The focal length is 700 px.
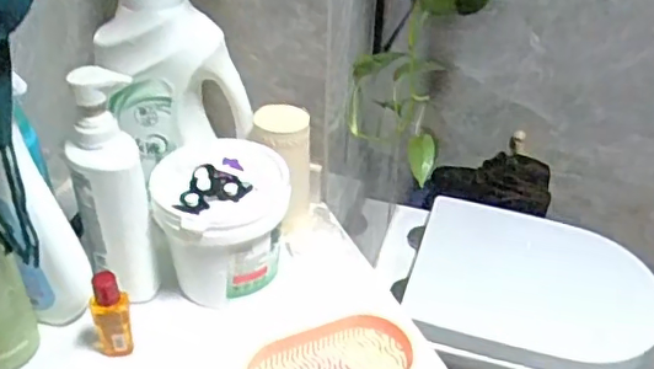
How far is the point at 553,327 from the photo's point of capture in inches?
53.34

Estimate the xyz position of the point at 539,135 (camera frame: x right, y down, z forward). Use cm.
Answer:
(47.9, -11.0, 157.4)

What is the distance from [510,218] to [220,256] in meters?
0.86

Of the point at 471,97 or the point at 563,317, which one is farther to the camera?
the point at 471,97

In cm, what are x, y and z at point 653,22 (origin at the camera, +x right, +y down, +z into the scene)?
(65.1, -32.3, 139.1)

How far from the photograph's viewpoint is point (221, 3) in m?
0.72

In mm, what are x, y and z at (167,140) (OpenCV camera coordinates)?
(-164, -45, 719)

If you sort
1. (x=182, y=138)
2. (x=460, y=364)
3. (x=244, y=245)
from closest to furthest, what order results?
1. (x=244, y=245)
2. (x=182, y=138)
3. (x=460, y=364)

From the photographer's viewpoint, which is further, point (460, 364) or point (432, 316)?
point (432, 316)

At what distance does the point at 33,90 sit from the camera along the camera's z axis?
694 millimetres

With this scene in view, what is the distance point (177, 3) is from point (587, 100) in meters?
1.12

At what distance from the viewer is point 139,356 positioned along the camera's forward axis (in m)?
0.65

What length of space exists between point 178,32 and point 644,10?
1.08 m

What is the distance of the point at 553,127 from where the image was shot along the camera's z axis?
61.51 inches

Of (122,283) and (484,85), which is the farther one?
(484,85)

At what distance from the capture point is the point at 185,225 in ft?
2.01

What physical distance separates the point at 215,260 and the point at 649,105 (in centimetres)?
118.7

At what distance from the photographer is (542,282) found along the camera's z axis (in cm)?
136.6

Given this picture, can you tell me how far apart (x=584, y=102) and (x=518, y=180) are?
0.739 feet

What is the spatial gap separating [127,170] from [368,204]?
886 mm

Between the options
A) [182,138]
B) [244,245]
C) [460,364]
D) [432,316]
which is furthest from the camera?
[432,316]

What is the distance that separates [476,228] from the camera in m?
1.37

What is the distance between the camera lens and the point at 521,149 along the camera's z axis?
1.60 metres
